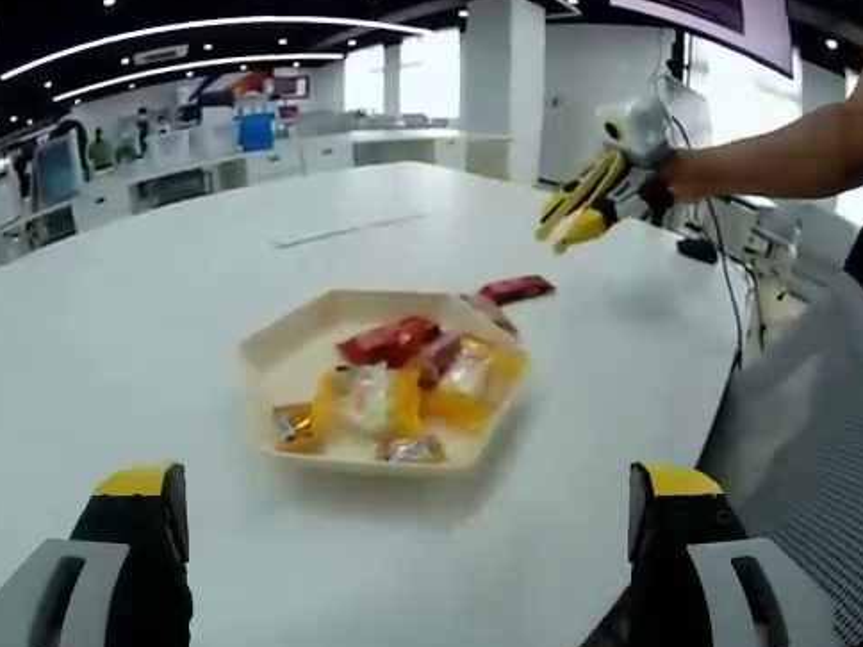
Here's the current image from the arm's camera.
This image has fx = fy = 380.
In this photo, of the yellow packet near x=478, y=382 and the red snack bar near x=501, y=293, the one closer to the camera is the yellow packet.
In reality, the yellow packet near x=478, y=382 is 4.3 cm wide.
